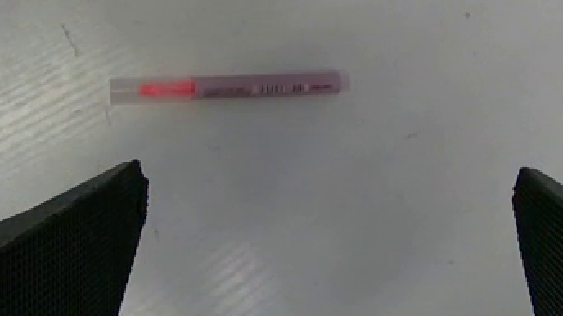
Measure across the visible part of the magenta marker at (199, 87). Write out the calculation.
True size ≈ 11.7 cm
Endpoints: (110, 91), (343, 83)
Size in pixels = sqrt((343 - 110)^2 + (91 - 83)^2) = 233 px
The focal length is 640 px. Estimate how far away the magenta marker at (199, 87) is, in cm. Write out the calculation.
Distance = focal length * true size / size in pixels = 640 * 11.7 / 233 = 32.1 cm
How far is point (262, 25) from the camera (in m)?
0.331
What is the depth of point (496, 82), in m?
0.374
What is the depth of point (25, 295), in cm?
9.6
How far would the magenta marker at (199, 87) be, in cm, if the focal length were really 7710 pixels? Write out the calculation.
Distance = focal length * true size / size in pixels = 7710 * 11.7 / 233 = 387.2 cm
